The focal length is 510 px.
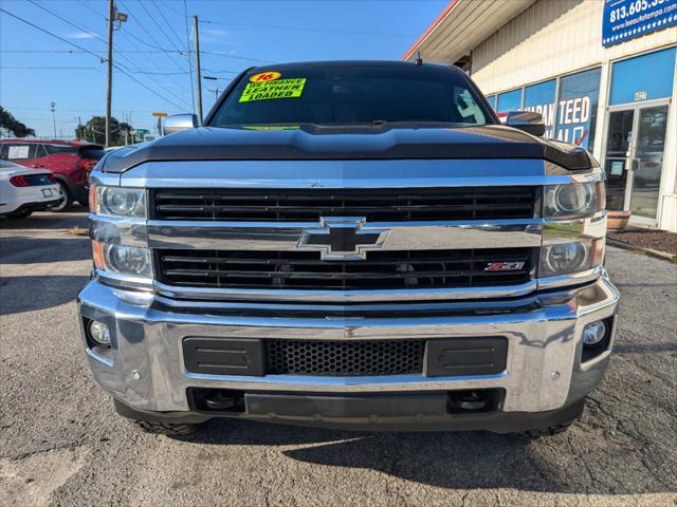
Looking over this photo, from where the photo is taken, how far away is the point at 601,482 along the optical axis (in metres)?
2.17

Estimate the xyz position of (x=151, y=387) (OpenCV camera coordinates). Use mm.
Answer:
(-703, 504, 1910)

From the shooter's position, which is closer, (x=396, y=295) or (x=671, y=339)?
(x=396, y=295)

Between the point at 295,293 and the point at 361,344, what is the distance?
0.31 metres

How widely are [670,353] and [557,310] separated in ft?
7.63

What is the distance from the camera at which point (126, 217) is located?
1943 mm

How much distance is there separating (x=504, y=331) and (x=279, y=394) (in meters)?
0.84

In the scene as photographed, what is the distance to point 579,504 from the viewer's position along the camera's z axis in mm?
2041

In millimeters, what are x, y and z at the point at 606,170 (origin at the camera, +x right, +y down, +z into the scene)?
(5703, -1766, 10781)

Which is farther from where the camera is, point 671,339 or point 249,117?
point 671,339

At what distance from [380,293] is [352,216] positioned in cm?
30

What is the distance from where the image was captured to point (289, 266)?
6.27 ft

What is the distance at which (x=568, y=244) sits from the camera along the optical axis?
6.29 feet

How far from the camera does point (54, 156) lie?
12.5 metres

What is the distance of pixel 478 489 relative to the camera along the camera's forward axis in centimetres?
215

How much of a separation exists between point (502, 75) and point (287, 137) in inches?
641

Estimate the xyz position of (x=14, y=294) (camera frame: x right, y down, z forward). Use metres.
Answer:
(-3.37, 0.42, 5.26)

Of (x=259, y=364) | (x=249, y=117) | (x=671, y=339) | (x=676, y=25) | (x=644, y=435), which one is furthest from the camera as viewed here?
(x=676, y=25)

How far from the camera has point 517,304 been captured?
1878 millimetres

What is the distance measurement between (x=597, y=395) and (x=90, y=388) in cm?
301

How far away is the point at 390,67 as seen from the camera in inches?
140

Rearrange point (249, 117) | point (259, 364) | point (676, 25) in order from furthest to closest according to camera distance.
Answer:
1. point (676, 25)
2. point (249, 117)
3. point (259, 364)

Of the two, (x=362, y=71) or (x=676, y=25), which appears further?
(x=676, y=25)
